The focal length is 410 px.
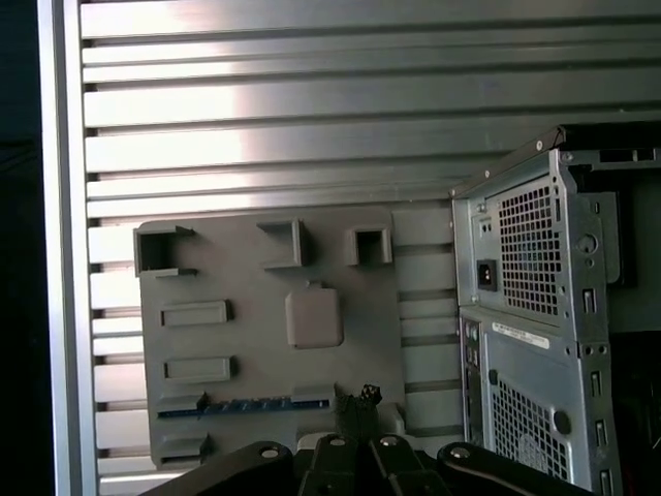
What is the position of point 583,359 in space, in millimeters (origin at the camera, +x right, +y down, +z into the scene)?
(116, 48, 186)

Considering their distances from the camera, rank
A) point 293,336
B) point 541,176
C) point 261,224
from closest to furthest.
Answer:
point 293,336
point 541,176
point 261,224

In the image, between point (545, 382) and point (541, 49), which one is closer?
point (545, 382)

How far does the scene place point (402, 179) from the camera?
360 millimetres

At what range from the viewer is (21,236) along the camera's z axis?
111.8cm

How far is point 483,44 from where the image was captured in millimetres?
365

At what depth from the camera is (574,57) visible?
0.366 m

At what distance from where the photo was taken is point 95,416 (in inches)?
13.73

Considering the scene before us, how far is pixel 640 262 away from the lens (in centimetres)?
20.2

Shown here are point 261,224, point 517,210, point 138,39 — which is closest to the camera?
point 517,210

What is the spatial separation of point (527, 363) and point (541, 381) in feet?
0.053

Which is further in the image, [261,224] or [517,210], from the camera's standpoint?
[261,224]

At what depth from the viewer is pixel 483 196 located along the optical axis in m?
0.317

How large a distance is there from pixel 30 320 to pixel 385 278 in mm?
1170

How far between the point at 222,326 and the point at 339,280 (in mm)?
106

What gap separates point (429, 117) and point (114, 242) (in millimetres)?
298

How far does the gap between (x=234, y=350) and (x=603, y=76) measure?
40.8 centimetres

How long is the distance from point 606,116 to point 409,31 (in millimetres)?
194

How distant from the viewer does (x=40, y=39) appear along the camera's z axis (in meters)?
0.360

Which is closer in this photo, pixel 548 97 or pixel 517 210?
pixel 517 210

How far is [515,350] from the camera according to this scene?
249mm

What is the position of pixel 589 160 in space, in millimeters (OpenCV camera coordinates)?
(124, -44, 193)

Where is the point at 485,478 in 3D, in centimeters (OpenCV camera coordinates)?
(3.7, 5.3, 9.5)
